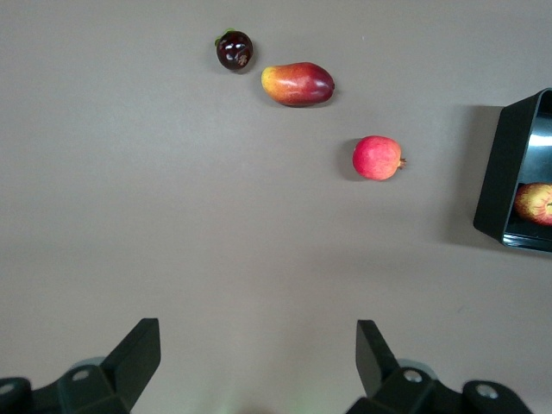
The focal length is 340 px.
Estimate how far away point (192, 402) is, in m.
0.691
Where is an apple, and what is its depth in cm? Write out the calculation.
Pixel: (536, 203)
Opposite edges: (533, 184), (533, 222)
Size in the image = 222 - 184 = 38 px
True size ≈ 6.3 cm
Distance from the camera = focal length · true size / size in the image = 340 · 6.3 / 38 = 56.4 cm
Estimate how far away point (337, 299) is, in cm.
64.7
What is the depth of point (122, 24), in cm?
58.8
